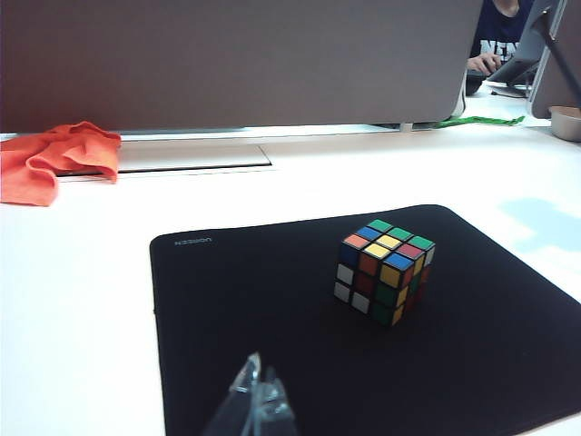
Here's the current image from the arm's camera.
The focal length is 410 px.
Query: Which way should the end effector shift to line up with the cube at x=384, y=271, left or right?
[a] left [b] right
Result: [b]
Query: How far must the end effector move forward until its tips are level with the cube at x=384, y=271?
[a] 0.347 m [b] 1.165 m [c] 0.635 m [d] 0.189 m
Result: [d]
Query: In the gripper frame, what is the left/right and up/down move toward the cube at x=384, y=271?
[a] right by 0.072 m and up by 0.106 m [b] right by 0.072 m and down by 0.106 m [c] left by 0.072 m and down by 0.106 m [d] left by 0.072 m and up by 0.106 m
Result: [b]
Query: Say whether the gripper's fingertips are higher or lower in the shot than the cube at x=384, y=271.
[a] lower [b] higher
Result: [a]
